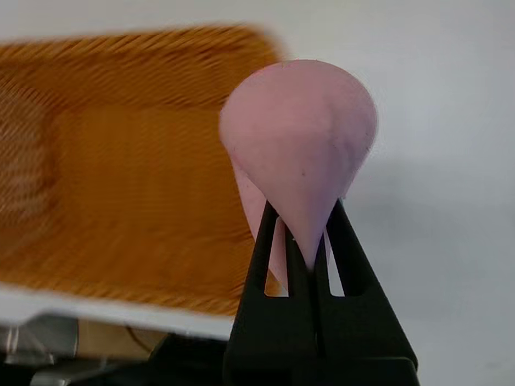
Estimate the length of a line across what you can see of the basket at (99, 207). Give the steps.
Real size ~ 19.9 cm
Edge pixels: (81, 295), (116, 36)
Size in pixels = sqrt((116 - 81)**2 + (295 - 36)**2) = 261 px
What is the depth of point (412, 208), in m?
0.293
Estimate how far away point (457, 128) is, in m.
0.280
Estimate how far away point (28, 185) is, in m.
0.347
